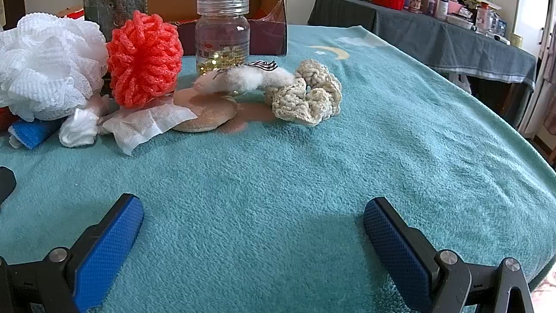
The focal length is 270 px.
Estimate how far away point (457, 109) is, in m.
0.204
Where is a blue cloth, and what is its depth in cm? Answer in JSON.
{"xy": [34, 132], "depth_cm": 14.0}
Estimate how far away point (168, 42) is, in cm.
14.5
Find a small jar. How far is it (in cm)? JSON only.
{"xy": [222, 33], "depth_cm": 19.0}
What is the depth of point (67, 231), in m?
0.091
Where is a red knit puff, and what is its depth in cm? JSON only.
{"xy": [144, 61], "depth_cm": 14.1}
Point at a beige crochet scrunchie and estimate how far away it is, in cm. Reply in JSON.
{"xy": [309, 98], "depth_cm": 16.3}
